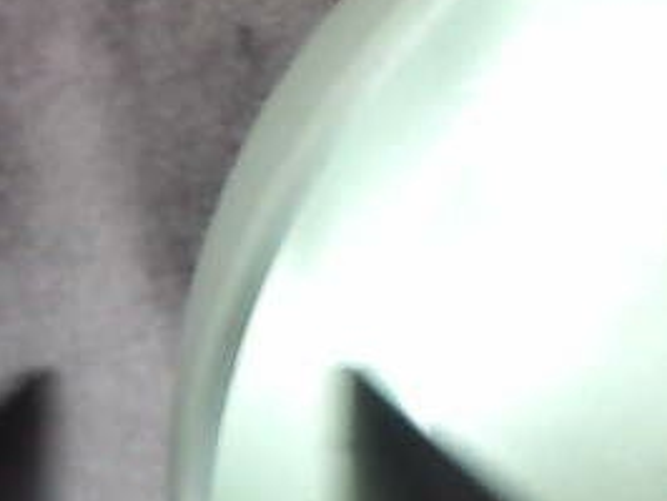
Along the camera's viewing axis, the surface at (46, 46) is 13.5 cm out.
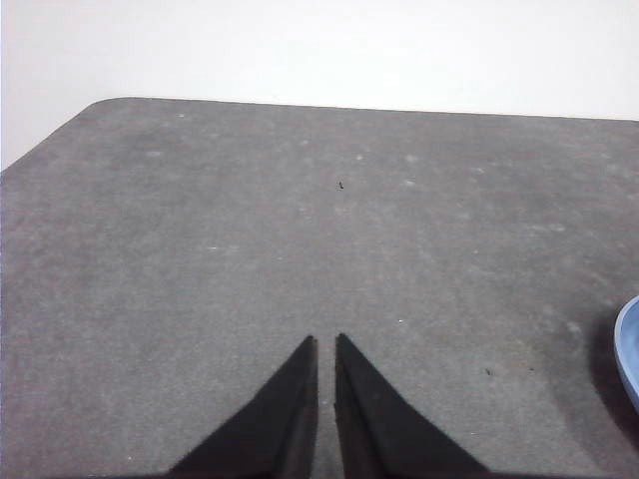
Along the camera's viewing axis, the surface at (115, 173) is 47.7 cm out.
